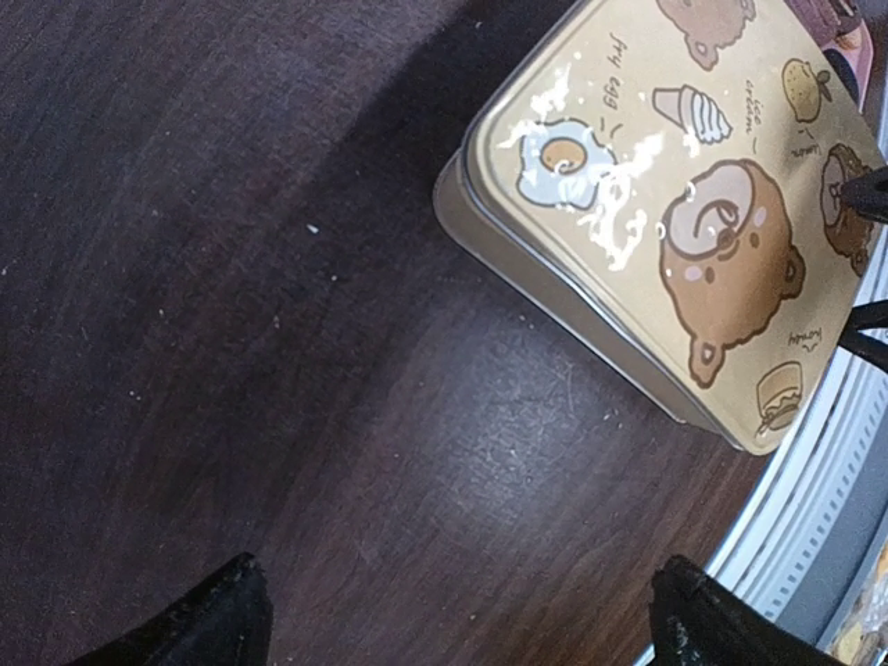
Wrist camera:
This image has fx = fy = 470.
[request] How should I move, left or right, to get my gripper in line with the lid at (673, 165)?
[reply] right
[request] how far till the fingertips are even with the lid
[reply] approx. 0.091 m
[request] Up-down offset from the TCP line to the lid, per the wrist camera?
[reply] up: 0.085 m
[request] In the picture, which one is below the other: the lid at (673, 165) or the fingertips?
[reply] the fingertips
